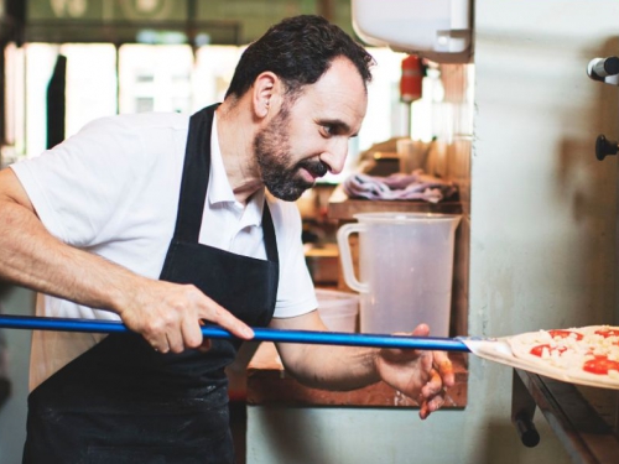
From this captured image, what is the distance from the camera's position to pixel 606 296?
2.12 meters

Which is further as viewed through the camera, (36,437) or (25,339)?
(25,339)

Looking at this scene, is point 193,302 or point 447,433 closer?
point 193,302

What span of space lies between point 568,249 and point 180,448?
928 millimetres

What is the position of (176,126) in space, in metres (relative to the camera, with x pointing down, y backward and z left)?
(-0.21, -1.96, 0.26)

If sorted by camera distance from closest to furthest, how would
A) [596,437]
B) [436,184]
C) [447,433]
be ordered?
[596,437] → [447,433] → [436,184]

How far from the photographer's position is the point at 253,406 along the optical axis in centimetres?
230

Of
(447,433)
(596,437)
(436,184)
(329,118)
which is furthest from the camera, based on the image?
(436,184)

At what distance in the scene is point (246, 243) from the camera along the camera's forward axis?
2070mm

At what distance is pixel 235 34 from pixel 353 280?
22.4 feet

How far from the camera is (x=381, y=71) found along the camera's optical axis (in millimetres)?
8555

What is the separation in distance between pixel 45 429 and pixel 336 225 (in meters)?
2.78

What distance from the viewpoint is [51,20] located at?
912cm

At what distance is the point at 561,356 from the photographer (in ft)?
4.69

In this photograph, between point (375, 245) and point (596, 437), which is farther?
point (375, 245)

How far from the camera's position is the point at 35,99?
30.8 feet

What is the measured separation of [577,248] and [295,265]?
619mm

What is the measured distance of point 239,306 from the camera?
2011mm

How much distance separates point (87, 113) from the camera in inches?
366

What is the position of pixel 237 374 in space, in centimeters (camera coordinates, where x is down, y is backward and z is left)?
(58, -400, 29)

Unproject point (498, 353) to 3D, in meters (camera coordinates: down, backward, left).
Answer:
(0.18, -1.43, -0.28)

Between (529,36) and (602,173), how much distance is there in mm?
335

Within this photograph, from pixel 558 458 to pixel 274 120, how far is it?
1021mm
